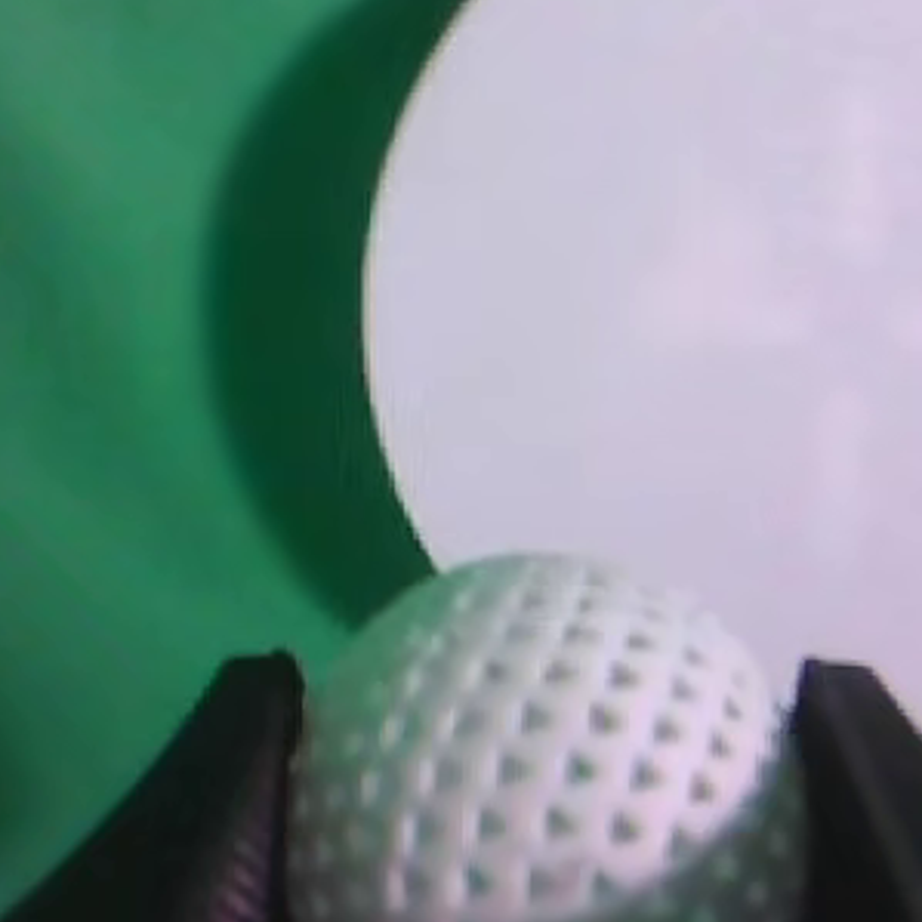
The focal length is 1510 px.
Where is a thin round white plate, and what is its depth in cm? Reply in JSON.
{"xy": [843, 251], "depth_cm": 18.8}
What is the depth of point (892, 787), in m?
0.097
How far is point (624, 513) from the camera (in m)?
0.192
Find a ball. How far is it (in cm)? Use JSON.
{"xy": [547, 794], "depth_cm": 9.3}
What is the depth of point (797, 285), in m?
0.189
